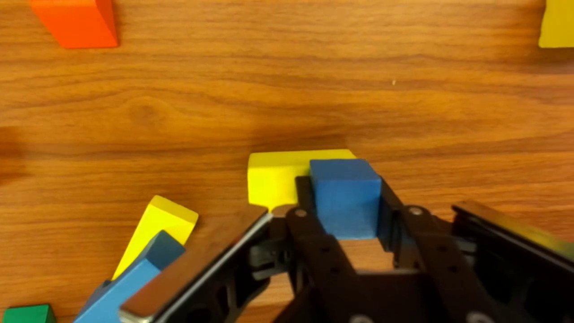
Out of the small blue cube at [346, 202] and the surface at [84, 197], which one is the farther away? The farther one is the surface at [84, 197].
From where the camera stands, is the surface at [139, 225] or the surface at [15, 307] closer? The surface at [139, 225] is in front.
What's the length of the vector from the surface at [15, 307] to the small blue cube at [346, 202], in centimeters? Approximately 23.6 cm.
Quick one: how much further out is the surface at [70, 301] than the surface at [225, 30], in centimeters? The surface at [70, 301] is 4.9 cm farther back.
I want to know how far the surface at [38, 213] is from the camera. [centimeters] It's about 20.0 cm away.
Camera distance of the surface at [217, 127], in centimeters? Looks like 18.9 cm.
What is the Euclidean distance between the surface at [84, 197] and the surface at [38, 213], in centimeters? Looks like 3.1 cm.
